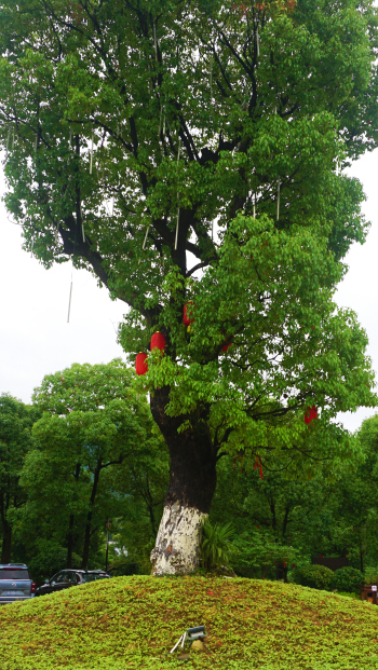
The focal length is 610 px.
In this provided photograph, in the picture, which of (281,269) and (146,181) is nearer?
(281,269)

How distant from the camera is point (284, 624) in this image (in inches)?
284

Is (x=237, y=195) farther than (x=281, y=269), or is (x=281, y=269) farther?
(x=237, y=195)

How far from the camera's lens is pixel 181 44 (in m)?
10.8

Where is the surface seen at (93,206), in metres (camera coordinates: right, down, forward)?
(-1.87, -2.53, 11.99)

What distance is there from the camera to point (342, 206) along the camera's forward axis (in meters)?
10.6

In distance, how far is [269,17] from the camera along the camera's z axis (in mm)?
9809

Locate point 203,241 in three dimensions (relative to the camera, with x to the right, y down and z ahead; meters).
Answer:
(0.28, -1.78, 11.45)

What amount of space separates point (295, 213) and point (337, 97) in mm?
2171

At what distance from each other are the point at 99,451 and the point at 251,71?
19.6 m

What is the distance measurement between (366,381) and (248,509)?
20.6m

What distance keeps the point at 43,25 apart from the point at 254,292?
256 inches

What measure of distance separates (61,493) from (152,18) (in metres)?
19.9

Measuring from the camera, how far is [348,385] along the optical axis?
377 inches

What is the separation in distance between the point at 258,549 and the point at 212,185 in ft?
58.9

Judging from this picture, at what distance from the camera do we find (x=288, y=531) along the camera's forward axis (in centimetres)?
2904

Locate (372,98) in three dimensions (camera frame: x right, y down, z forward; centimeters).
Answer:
(342, -443, 1117)

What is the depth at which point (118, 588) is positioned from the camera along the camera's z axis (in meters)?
8.63

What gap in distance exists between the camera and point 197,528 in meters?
10.1

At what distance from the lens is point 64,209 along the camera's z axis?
1098cm
